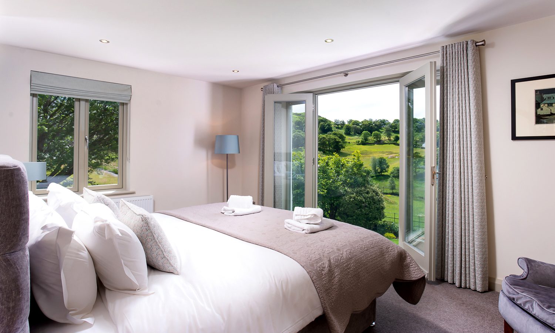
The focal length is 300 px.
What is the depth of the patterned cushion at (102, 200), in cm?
195.4
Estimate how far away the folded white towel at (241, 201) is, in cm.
290.0
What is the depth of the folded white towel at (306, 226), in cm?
220.7
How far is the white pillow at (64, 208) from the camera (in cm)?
179.3
